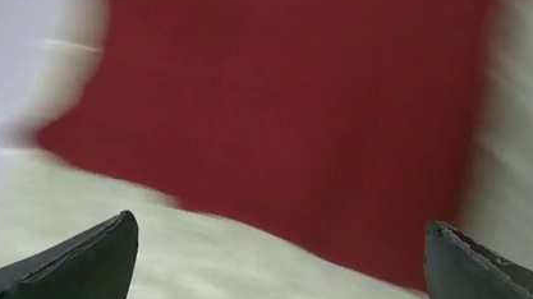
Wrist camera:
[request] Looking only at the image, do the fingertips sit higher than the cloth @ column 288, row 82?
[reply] no
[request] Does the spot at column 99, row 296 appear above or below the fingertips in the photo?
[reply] below
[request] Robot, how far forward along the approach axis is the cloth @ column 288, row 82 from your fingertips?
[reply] 7.2 inches
